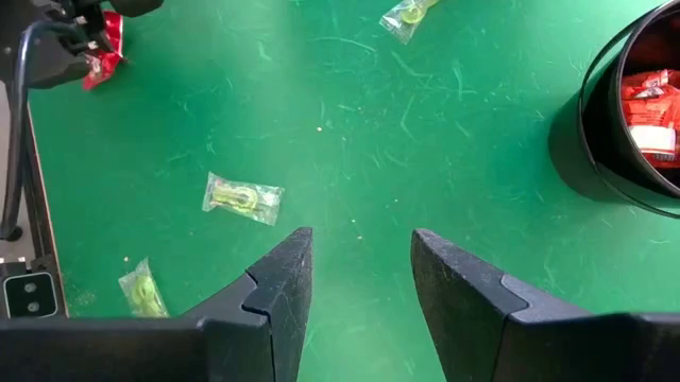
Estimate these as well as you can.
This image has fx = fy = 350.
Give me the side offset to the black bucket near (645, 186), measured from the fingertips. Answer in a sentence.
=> That's 184 millimeters to the right.
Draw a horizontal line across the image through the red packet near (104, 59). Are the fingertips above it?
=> No.
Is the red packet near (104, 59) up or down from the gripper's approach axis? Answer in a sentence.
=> Move the gripper up.
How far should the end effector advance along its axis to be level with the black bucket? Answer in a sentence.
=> The black bucket is 108 millimeters ahead.
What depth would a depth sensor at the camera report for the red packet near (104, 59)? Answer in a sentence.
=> That's 358 millimeters.
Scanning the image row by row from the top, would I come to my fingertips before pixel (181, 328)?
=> Yes.
